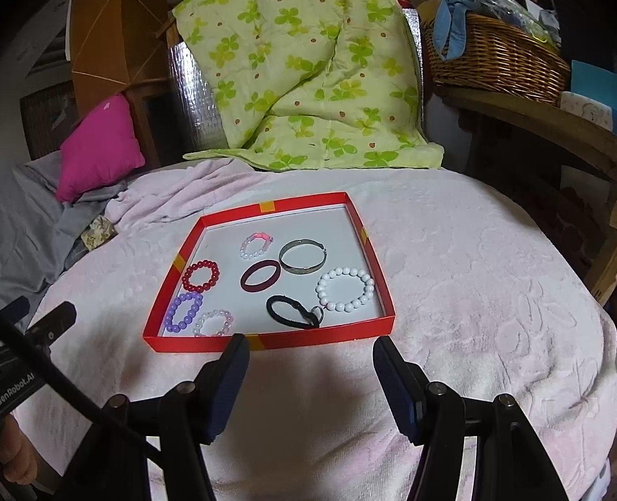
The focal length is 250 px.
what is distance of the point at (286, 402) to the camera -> 18.6cm.
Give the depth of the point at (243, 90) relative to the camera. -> 76.2cm.
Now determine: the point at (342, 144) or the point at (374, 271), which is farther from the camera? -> The point at (342, 144).
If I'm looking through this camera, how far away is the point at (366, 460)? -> 13.6cm.
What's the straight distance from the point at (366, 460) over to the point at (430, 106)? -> 108.4cm.
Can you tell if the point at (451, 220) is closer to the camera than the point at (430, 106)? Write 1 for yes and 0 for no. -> 1
